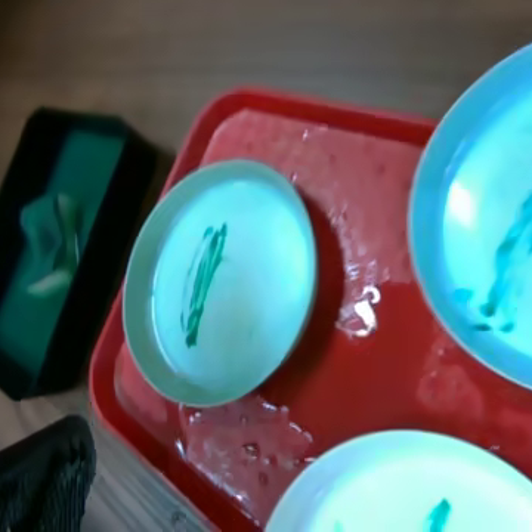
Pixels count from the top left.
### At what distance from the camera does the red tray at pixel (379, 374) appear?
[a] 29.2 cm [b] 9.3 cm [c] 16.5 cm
a

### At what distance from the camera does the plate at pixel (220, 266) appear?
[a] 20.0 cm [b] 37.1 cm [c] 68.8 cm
b

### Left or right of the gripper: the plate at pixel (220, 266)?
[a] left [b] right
a

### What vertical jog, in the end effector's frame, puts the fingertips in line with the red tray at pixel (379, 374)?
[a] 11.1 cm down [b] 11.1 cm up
a

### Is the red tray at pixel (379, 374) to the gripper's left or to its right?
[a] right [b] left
a

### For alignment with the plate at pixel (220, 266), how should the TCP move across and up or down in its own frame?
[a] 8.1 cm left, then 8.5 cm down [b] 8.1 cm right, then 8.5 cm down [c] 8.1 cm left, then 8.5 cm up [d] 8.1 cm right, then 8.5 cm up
a

